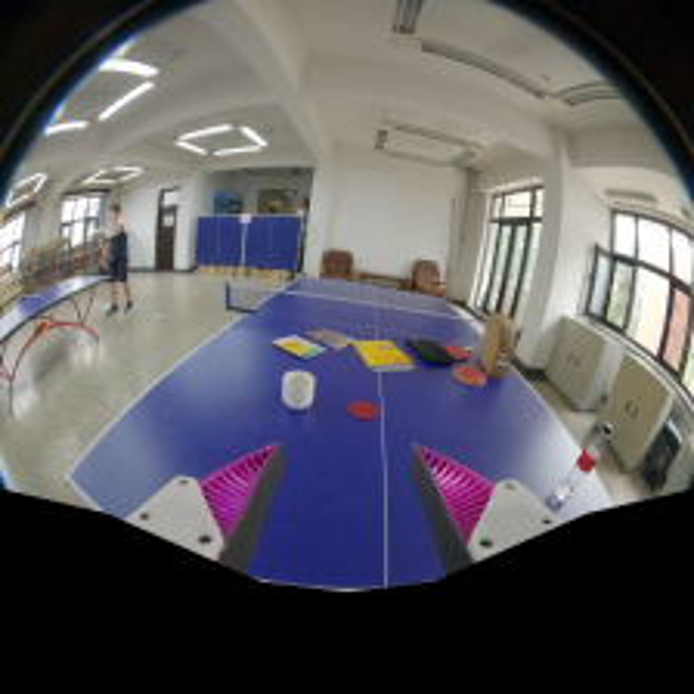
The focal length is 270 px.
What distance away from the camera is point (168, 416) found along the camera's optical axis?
2.015ft

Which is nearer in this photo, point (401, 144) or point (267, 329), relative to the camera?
point (267, 329)

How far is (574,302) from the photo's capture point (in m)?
2.642

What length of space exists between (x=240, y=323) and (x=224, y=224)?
19.972 feet

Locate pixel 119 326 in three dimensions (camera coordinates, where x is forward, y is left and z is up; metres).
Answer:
(2.964, 3.450, 0.292)

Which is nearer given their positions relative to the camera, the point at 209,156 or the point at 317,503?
the point at 317,503

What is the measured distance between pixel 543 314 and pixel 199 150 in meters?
7.224

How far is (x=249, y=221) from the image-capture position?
5.942 metres

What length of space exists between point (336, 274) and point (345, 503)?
6098mm

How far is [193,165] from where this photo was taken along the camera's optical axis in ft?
17.428

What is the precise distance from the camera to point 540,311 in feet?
9.328

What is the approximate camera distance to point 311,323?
1.461 m

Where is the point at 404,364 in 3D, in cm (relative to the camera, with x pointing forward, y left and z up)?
(110.1, -23.5, -7.3)

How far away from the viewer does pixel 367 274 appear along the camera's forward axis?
6589 mm

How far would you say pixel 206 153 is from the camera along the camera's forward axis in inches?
172.32

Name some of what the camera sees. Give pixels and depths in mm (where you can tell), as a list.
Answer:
- plastic bottle (580, 472)
- person (119, 255)
- white cup (298, 388): 727 mm
- white sheet (302, 345): 1159 mm
- yellow mat (382, 354): 1156 mm

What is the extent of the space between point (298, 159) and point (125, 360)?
230.77 inches

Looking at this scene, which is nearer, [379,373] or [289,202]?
[379,373]
